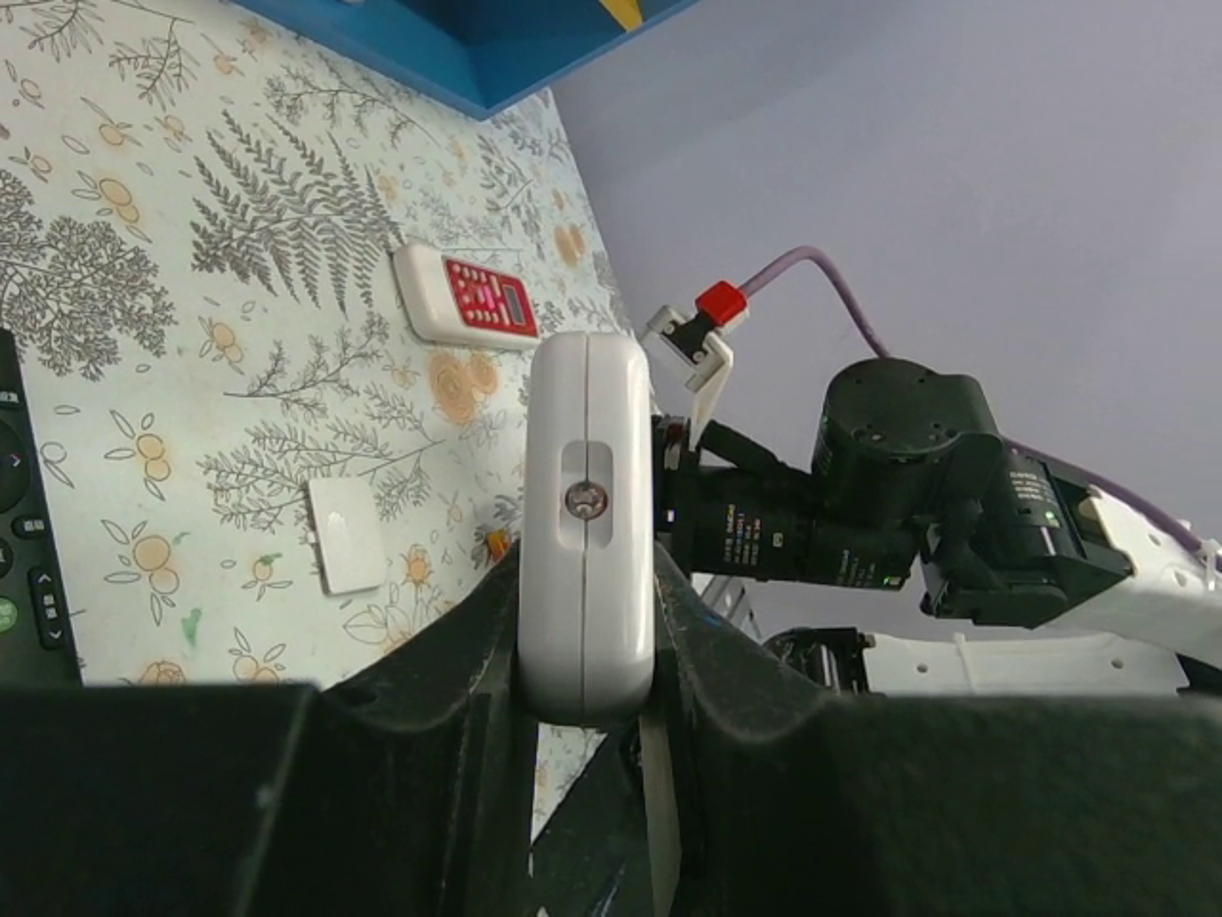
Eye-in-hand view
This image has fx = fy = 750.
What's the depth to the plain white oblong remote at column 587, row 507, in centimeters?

10.2 centimeters.

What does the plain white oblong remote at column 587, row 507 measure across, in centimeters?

1.7 centimeters.

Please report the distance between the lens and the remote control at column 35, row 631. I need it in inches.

7.5 inches.

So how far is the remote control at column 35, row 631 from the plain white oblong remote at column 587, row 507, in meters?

0.173 meters.

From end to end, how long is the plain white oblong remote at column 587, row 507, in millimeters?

55 millimeters.

